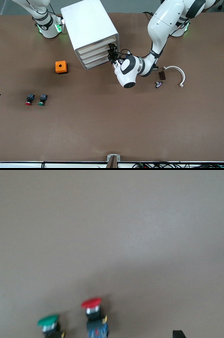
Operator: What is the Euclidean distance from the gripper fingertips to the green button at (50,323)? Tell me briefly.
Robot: approx 25.0 centimeters
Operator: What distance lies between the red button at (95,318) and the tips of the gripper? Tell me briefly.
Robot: 21.0 centimeters, roughly.
